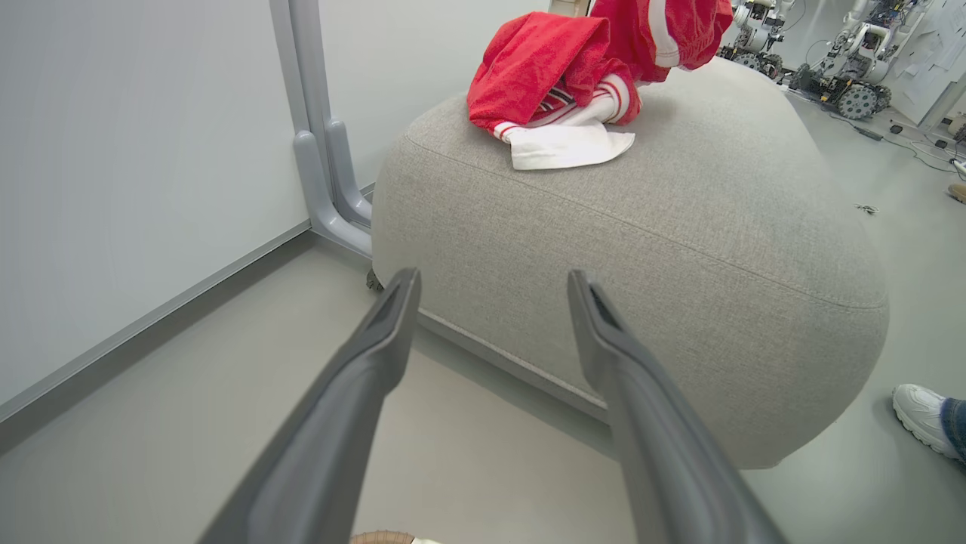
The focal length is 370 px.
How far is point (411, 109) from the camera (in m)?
0.81
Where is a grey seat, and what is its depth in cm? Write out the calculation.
Pixel: (642, 248)
Endpoints: (420, 117), (882, 348)
Size in pixels = √((882 - 420)² + (348 - 117)²) = 517 px
True size ≈ 50.8 cm
Depth = focal length × true size / size in pixels = 370 × 50.8 / 517 = 36.4 cm
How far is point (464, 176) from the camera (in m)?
0.39
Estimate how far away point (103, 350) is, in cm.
44.3
